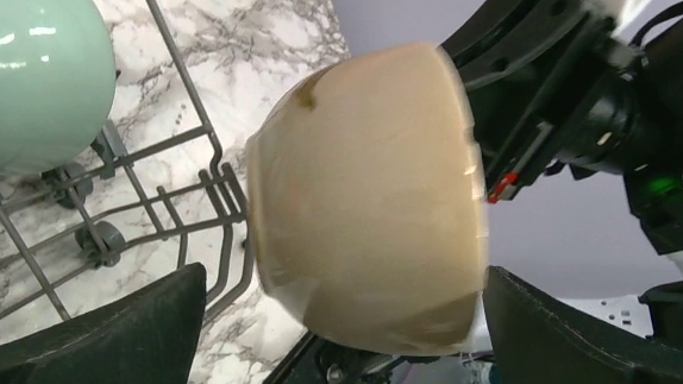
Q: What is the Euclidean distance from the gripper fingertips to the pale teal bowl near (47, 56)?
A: About 17.8 cm.
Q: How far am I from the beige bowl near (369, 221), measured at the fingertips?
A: roughly 2.8 cm
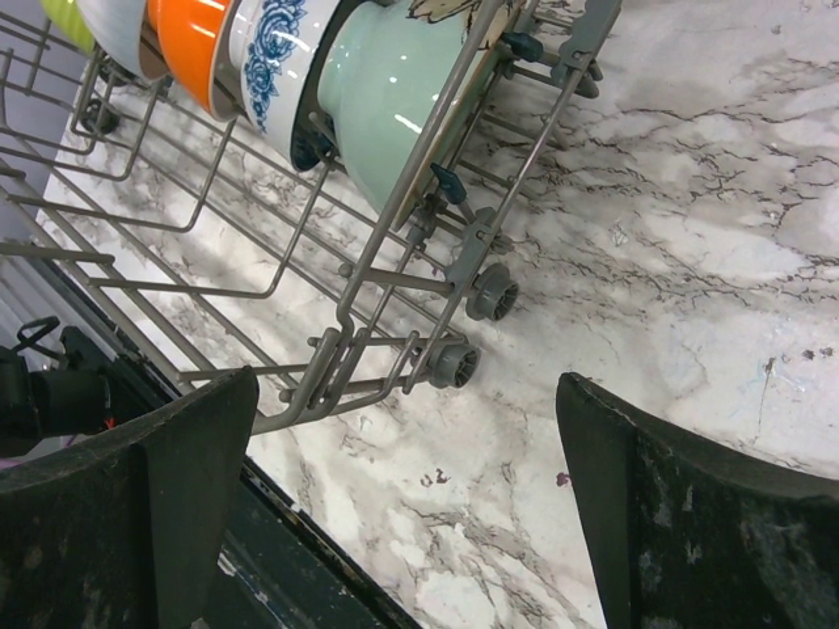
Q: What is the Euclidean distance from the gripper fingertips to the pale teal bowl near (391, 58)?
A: About 13.4 cm.
